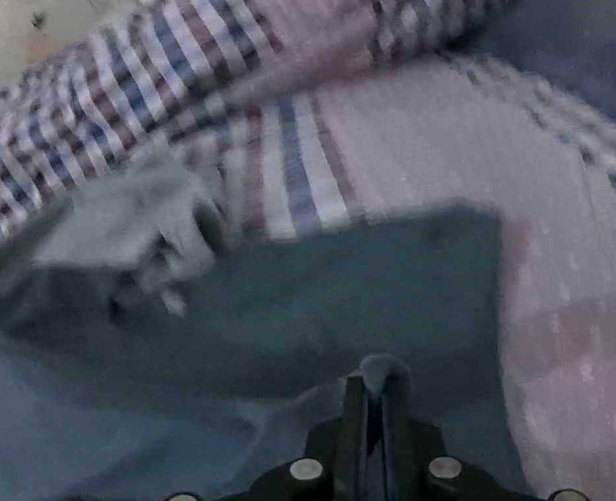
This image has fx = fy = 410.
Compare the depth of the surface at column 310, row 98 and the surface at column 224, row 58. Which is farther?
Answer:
The surface at column 310, row 98.
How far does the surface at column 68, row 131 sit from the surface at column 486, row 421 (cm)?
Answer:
Roughly 67.7 cm.
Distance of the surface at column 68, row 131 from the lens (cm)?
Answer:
Roughly 55.9 cm.
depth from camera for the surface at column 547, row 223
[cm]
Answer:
Roughly 29.8 cm.
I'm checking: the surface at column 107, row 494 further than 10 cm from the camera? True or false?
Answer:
True.
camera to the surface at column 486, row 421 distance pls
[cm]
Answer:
Roughly 19.8 cm.
